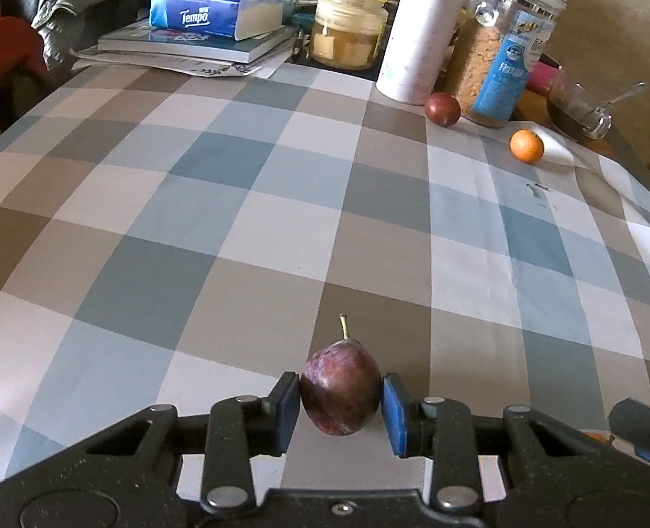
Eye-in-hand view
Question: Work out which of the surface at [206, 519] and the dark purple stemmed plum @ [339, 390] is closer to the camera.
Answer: The surface at [206, 519]

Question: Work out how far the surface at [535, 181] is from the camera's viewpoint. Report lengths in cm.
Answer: 34.6 cm

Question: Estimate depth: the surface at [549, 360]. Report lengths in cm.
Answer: 20.5 cm

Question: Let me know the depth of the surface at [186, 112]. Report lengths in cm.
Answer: 31.7 cm

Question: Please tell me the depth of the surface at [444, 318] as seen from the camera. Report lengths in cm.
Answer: 21.3 cm

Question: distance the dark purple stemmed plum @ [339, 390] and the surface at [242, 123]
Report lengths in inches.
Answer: 10.2 in

